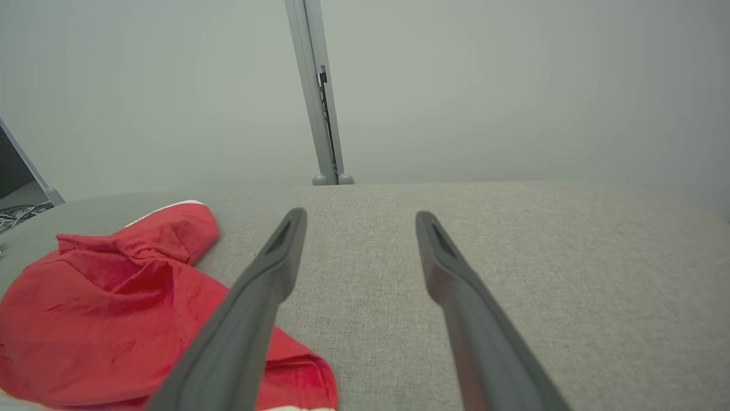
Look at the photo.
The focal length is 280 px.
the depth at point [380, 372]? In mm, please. From the viewpoint of this photo, point [380, 372] is 181 mm away.
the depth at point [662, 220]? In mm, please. From the viewpoint of this photo, point [662, 220] is 282 mm away.
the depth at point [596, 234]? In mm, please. From the viewpoint of this photo, point [596, 234] is 270 mm away.
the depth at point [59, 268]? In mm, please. From the viewpoint of this photo, point [59, 268] is 199 mm away.
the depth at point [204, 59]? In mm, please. From the viewpoint of this photo, point [204, 59] is 599 mm away.
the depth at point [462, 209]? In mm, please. From the viewpoint of this photo, point [462, 209] is 331 mm away.
